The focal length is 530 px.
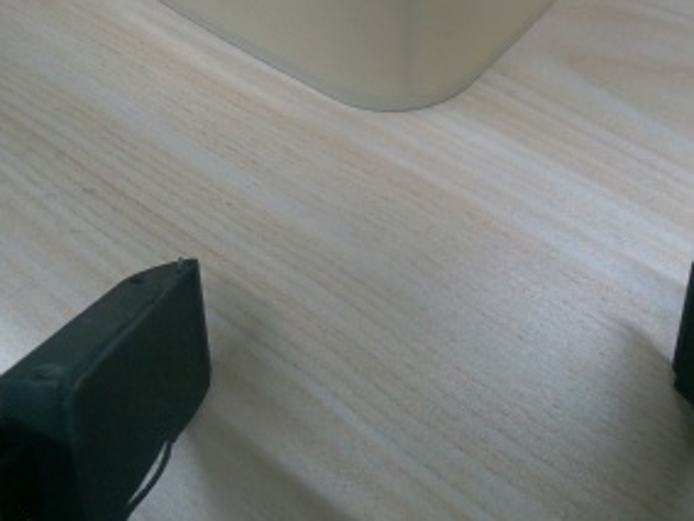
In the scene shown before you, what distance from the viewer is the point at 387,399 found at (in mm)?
98

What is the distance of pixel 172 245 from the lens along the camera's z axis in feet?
0.382

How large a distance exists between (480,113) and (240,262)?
67 millimetres

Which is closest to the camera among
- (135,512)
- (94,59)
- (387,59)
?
(135,512)

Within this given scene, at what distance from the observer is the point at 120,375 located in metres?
0.066

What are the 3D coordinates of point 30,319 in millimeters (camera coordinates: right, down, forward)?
(-63, 12, 111)

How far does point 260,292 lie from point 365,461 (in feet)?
0.128

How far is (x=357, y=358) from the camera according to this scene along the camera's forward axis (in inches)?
4.01

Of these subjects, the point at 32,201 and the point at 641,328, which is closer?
the point at 641,328

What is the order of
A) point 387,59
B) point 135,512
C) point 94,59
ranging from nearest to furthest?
point 135,512 < point 387,59 < point 94,59

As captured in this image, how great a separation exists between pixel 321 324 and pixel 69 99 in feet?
0.295

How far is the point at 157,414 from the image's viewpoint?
0.245 ft

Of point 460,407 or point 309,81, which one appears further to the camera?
point 309,81

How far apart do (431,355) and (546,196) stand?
4.5 centimetres

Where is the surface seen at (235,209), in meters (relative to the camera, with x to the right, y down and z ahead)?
(-0.024, -0.011, 0.119)

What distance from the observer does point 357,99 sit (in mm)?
129

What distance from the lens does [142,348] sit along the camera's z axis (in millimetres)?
71

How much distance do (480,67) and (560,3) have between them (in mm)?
38

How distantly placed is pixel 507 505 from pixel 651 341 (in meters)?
0.042

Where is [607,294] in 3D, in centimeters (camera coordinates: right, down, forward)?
(5.3, 0.7, 10.3)

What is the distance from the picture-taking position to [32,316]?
112mm

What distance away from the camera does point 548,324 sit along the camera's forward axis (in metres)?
0.101

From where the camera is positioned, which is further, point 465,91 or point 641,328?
point 465,91
